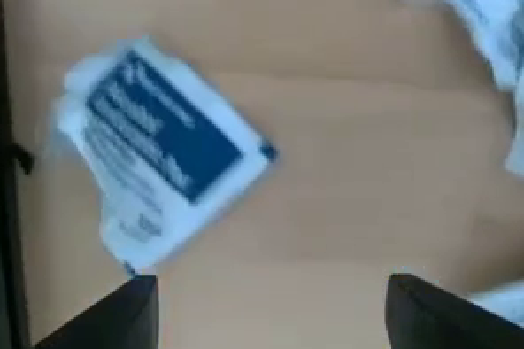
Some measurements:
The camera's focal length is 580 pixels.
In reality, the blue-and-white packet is 48 millimeters wide.
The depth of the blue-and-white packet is 132 millimeters.
